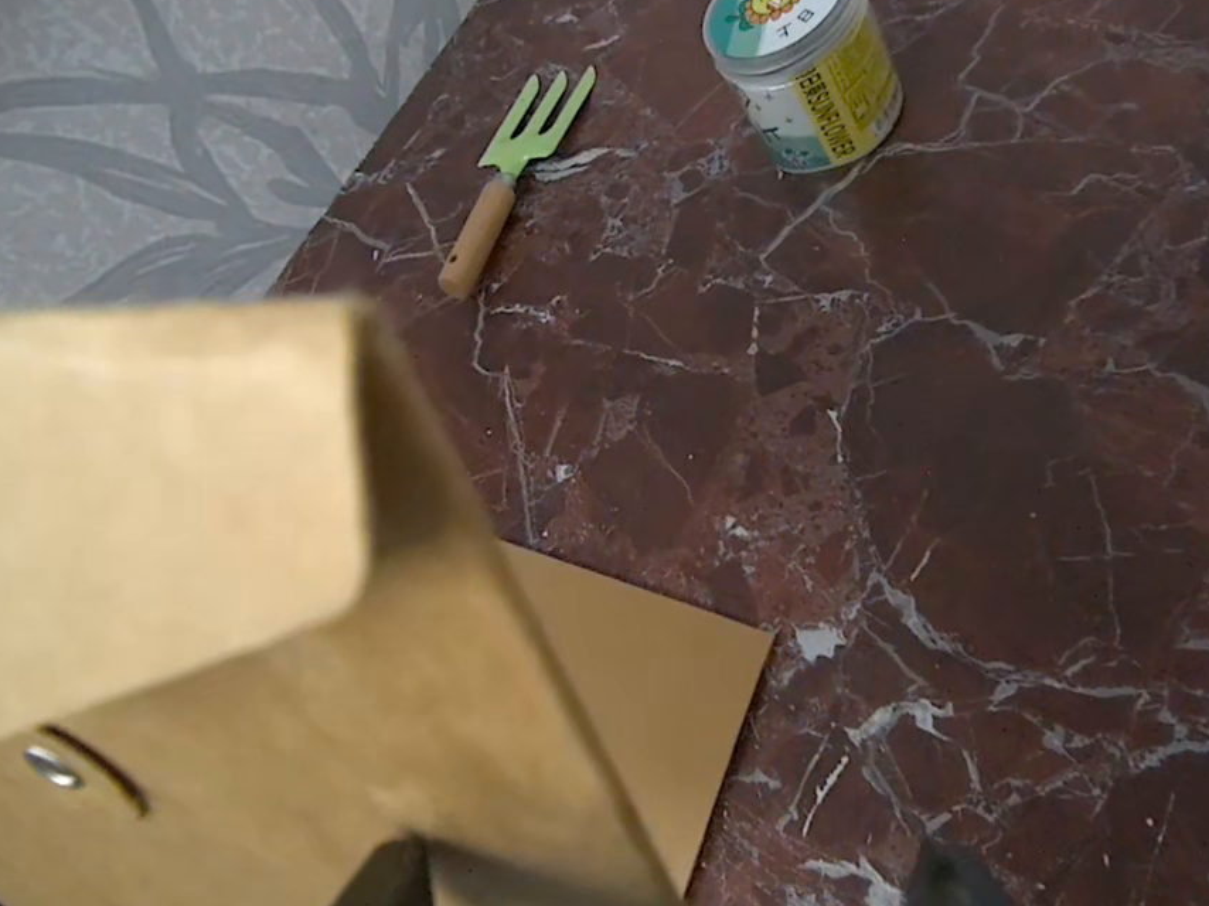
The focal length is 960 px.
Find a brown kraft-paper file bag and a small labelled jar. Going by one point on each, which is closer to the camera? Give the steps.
Brown kraft-paper file bag: pixel (122, 532), depth ≈ 5.8 cm
Small labelled jar: pixel (793, 31), depth ≈ 47.2 cm
Depths: 5.8 < 47.2
Closer to the camera: brown kraft-paper file bag
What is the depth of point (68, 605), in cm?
6.3
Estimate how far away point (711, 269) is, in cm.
53.9
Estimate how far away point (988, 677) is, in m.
0.364
